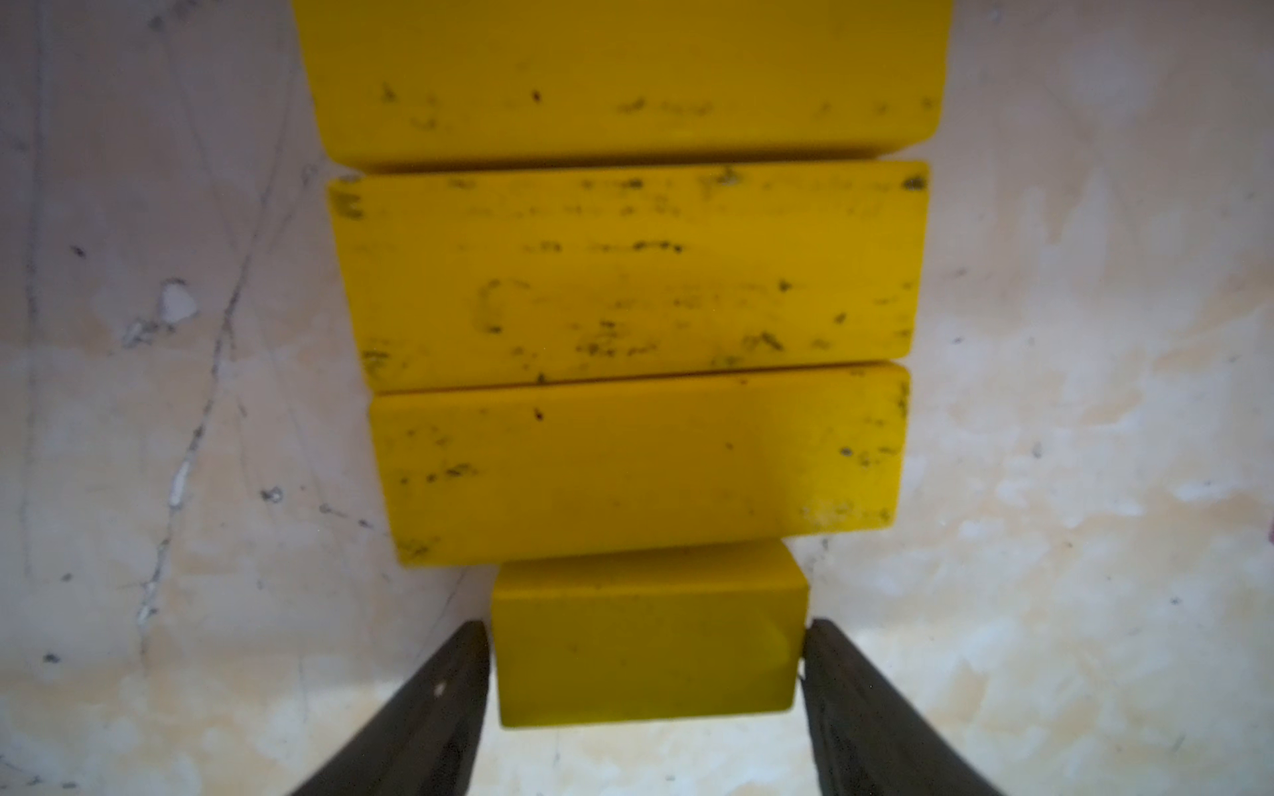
width of the small yellow block at (551, 471) in scene:
29 mm
real length of the small yellow block at (551, 471):
88 mm
length of the yellow bar at (519, 277):
88 mm
line length the yellow bar at (519, 277) to the smallest yellow block at (652, 634):
63 mm
